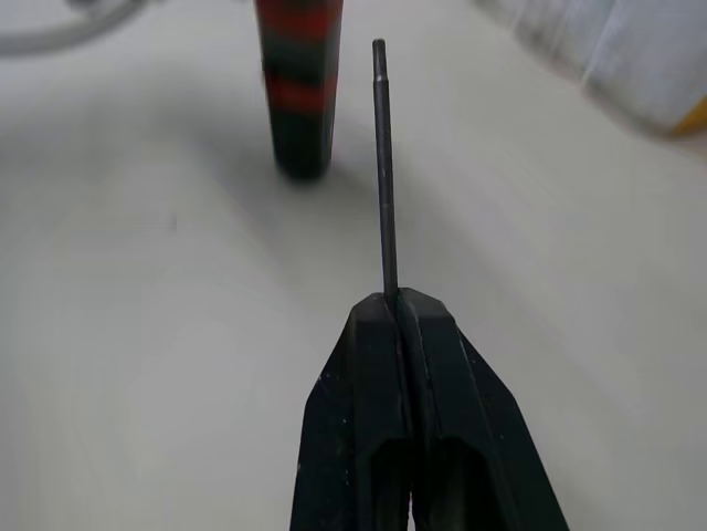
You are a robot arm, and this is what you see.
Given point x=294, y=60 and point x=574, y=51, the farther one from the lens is point x=574, y=51.
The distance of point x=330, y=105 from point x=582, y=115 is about 18.9 cm.
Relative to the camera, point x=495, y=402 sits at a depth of 6.4 cm.
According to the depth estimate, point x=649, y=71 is 25.3 cm from the camera.
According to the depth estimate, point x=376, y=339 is 7.3 cm from the camera.
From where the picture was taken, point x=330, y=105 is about 22.4 cm away.
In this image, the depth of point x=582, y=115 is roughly 29.9 cm.
